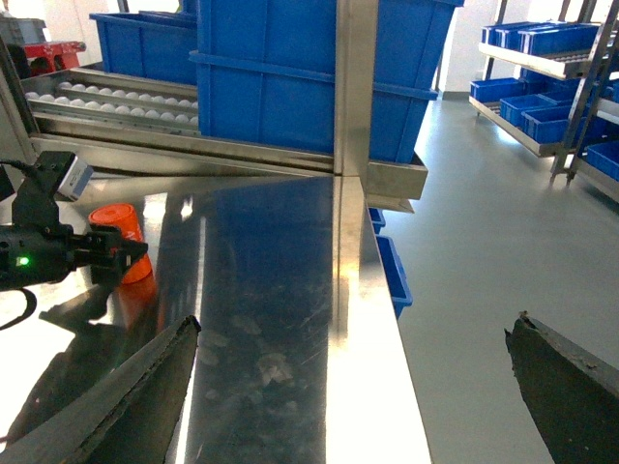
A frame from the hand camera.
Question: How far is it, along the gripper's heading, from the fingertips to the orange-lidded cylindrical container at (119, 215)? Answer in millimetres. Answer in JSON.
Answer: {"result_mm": 296}

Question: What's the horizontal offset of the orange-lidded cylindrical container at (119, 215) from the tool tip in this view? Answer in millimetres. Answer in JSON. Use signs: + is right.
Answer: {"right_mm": -230}

